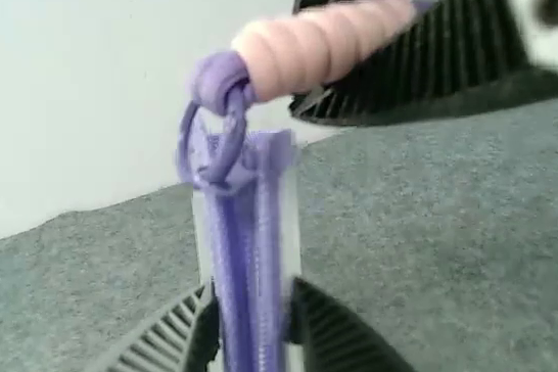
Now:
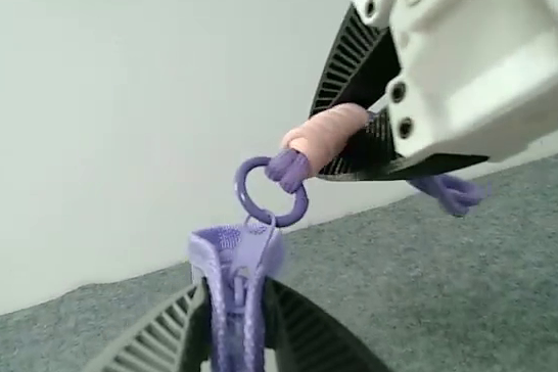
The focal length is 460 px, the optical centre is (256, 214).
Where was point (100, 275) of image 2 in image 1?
[81, 202]
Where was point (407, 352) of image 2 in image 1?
[394, 270]
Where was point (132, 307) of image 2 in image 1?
[116, 233]
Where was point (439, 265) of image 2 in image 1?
[429, 183]
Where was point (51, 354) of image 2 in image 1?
[36, 281]
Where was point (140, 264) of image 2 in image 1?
[122, 190]
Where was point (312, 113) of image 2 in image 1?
[298, 4]
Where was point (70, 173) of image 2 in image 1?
[38, 93]
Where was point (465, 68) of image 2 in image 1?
out of view
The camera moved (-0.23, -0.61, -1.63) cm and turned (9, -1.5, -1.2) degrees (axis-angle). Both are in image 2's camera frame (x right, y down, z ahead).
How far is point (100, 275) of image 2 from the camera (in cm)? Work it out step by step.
Same point in image 1: (81, 202)
Lens distortion: small
Without the rotation = (81, 202) rotated by (-9, 1.5, 1.2) degrees = (93, 271)
Disparity in x = 93 - 100 = -7 px, too small to triangulate
Estimated depth ≈ 52.1 cm
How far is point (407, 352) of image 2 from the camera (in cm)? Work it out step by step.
Same point in image 1: (394, 270)
Lens distortion: small
Without the rotation = (394, 270) rotated by (-9, 1.5, 1.2) degrees = (410, 349)
Disparity in x = 410 - 407 = 3 px, too small to triangulate
Estimated depth ≈ 37.4 cm
